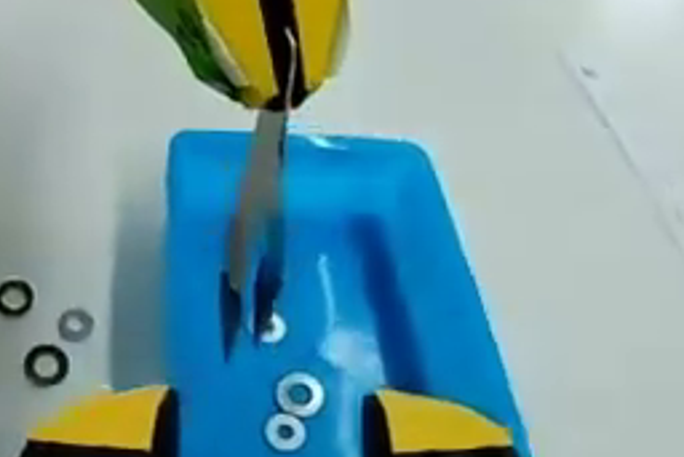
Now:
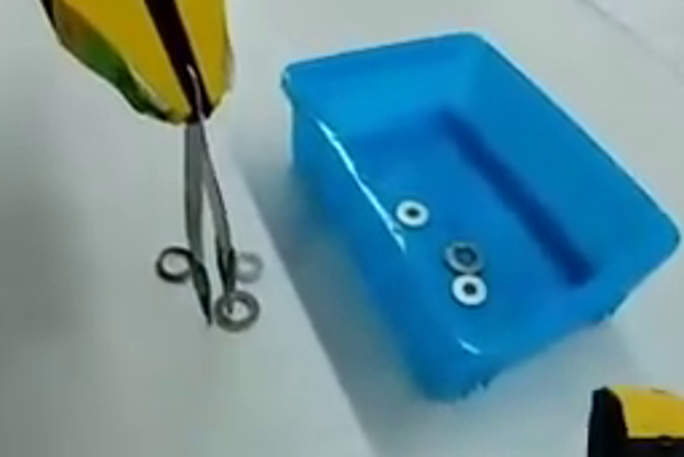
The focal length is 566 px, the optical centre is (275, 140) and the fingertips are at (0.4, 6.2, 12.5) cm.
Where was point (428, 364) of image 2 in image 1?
out of view
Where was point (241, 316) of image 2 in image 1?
[49, 373]
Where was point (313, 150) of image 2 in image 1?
[180, 231]
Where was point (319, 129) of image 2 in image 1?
[190, 211]
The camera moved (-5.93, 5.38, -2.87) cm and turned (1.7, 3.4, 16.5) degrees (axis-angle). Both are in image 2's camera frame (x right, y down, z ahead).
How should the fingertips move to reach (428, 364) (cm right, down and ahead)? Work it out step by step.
In image 1: out of view, so can't triangulate
Estimated depth ≈ 19.3 cm
Right of the camera ≈ 5.7 cm
Down from the camera ≈ 8.3 cm
Offset = (right, down, depth) - fingertips = (5.7, 8.3, 19.3) - (0.4, 6.2, 12.5) = (5.3, 2.1, 6.8) cm
Between the fingers? no
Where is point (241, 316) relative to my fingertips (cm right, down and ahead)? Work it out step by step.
In image 1: (49, 373)
Lens distortion: too large to triangulate
Estimated depth ≈ 22.9 cm
Right of the camera ≈ -1.4 cm
Down from the camera ≈ 7.4 cm
Offset = (right, down, depth) - fingertips = (-1.4, 7.4, 22.9) - (0.4, 6.2, 12.5) = (-1.8, 1.2, 10.4) cm
Between the fingers? no
